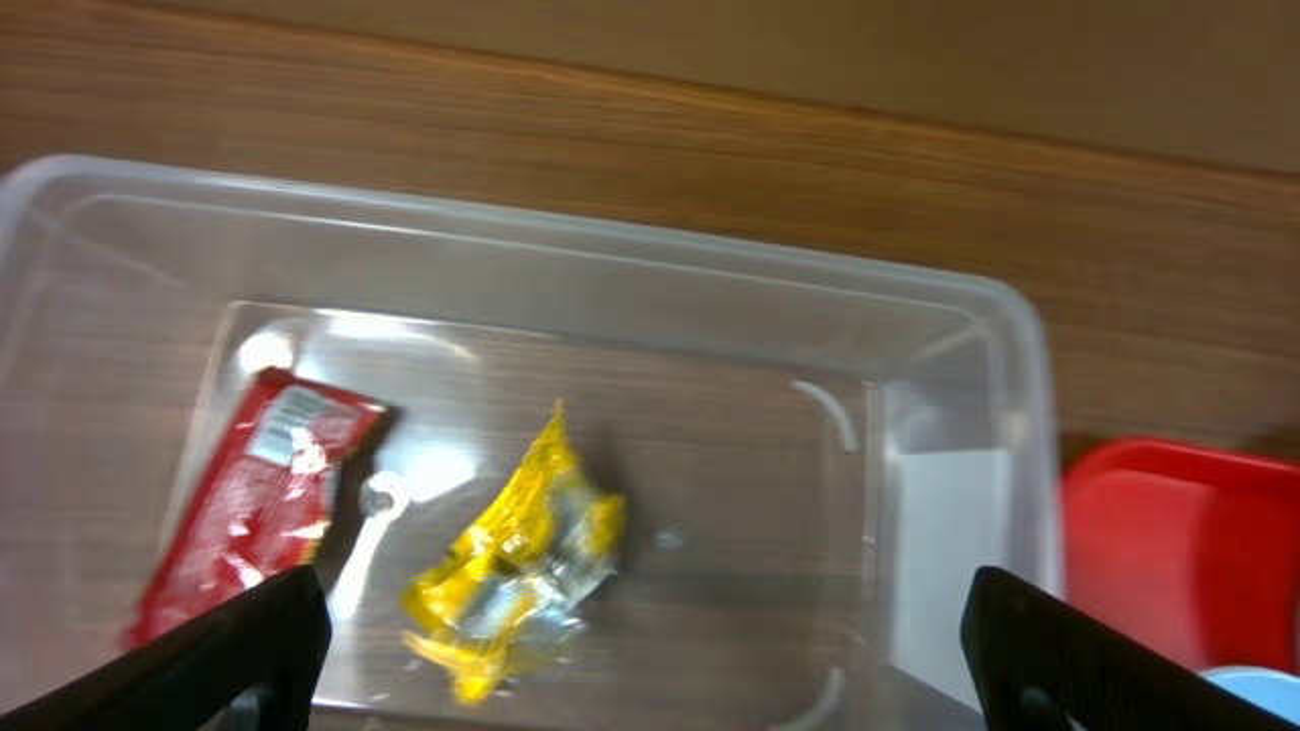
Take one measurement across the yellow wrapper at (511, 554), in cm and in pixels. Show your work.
Physical size: about 4.8 cm
Endpoints: (474, 524), (574, 605)
Size in pixels = sqrt((574 - 474)^2 + (605 - 524)^2) = 129 px
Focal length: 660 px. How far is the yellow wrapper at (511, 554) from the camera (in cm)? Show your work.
Depth = focal length * physical size / size in pixels = 660 * 4.8 / 129 = 24.6 cm
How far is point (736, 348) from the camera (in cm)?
28.8
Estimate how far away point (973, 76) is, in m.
0.331
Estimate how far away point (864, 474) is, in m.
0.286
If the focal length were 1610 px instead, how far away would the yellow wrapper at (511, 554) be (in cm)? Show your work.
Depth = focal length * physical size / size in pixels = 1610 * 4.8 / 129 = 59.9 cm
